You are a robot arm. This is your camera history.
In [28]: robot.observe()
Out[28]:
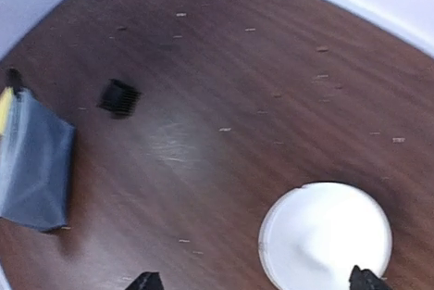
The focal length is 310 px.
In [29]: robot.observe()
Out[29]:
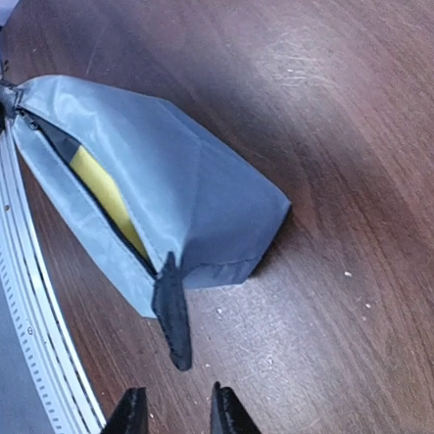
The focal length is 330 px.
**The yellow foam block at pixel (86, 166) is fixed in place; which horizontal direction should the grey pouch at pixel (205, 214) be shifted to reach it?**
left

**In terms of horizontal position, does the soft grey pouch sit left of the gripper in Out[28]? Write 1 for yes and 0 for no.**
1

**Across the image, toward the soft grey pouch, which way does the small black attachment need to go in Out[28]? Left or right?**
left

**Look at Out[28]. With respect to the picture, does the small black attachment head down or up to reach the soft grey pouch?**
down

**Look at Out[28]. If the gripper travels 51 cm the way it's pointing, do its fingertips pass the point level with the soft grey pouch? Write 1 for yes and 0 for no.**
1

